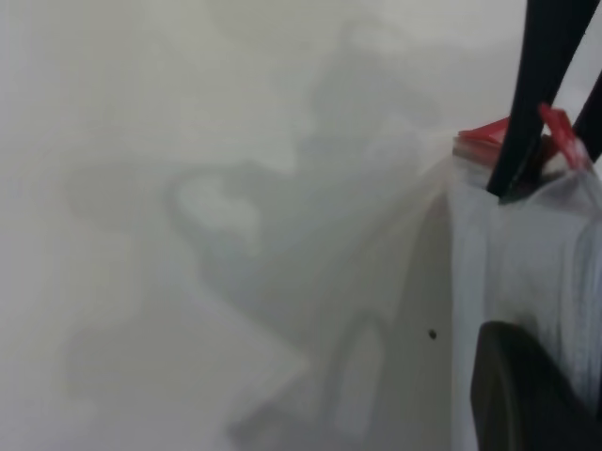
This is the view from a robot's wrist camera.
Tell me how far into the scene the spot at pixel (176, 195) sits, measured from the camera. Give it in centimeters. 27.7
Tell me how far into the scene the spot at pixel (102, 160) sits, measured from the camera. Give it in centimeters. 27.8
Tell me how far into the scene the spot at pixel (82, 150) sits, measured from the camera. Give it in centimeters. 27.8
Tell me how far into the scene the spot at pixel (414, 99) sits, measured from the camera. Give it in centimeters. 33.6
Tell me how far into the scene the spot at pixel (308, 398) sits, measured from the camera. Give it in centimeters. 24.4
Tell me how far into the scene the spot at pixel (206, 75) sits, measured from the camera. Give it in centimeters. 31.2
